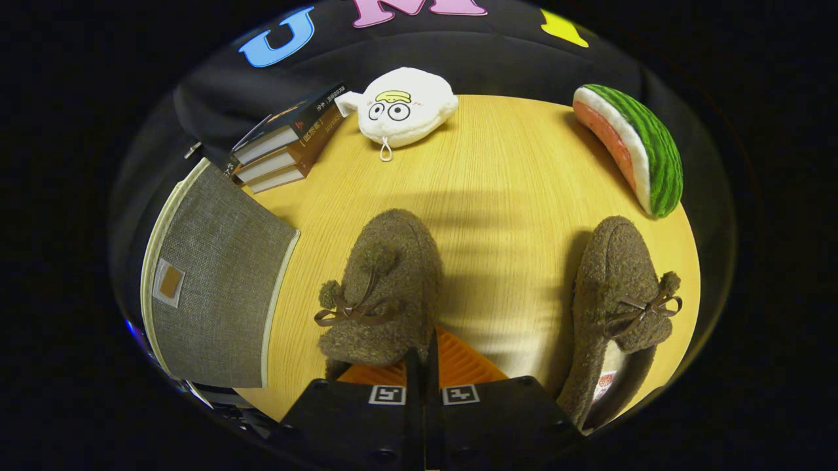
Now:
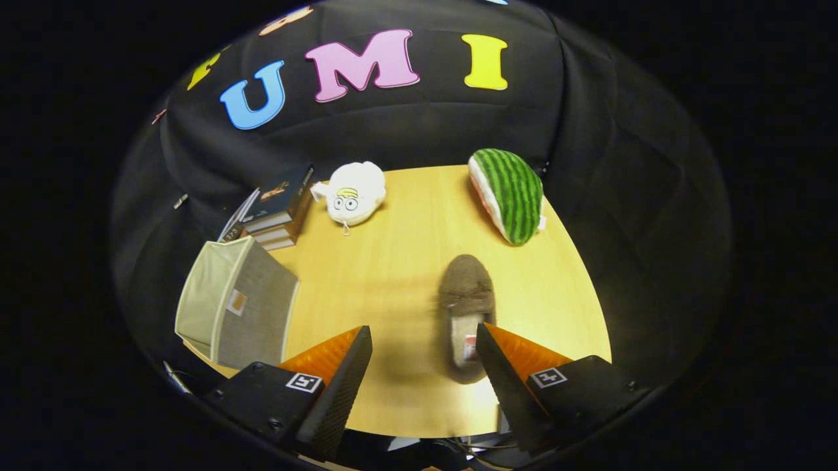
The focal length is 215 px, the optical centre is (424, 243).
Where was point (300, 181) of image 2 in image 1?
[323, 96]
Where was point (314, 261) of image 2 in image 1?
[328, 202]
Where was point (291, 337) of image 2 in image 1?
[276, 333]
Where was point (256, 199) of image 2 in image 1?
[262, 124]
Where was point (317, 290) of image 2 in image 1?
[322, 254]
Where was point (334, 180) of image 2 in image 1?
[373, 86]
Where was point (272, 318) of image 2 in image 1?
[239, 304]
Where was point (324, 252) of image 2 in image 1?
[345, 189]
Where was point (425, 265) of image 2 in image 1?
[534, 225]
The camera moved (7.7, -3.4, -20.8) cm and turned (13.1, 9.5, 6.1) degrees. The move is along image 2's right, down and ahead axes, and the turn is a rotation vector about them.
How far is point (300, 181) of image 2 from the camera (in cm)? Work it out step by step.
Same point in image 1: (323, 96)
Lens distortion: too large to triangulate
Depth by eye ≈ 50.7 cm
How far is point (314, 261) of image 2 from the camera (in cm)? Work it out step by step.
Same point in image 1: (328, 202)
Lens distortion: too large to triangulate
Depth by eye ≈ 46.5 cm
